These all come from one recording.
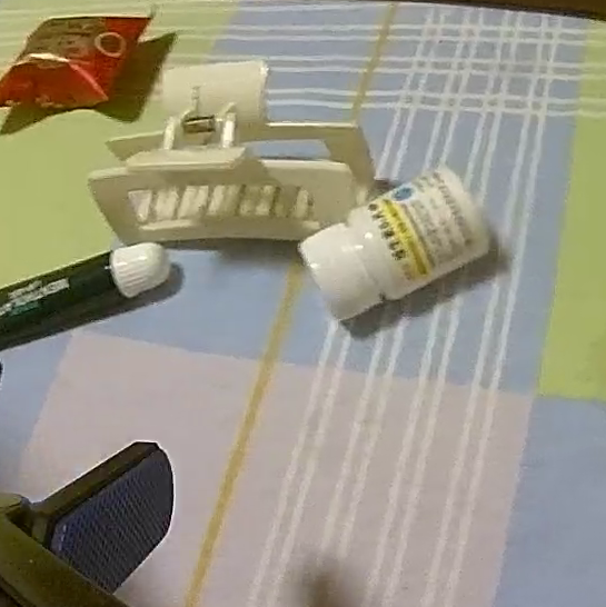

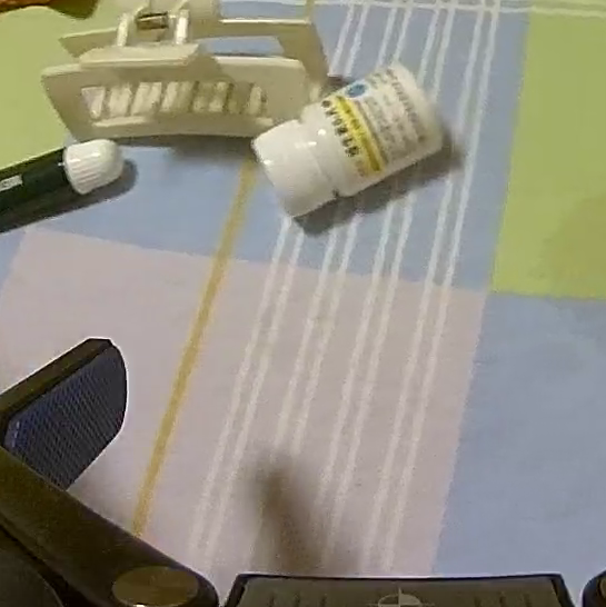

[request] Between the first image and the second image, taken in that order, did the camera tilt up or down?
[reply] down
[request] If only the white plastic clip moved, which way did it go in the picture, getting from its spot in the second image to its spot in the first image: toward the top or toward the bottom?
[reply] toward the bottom
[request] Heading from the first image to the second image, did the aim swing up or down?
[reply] down
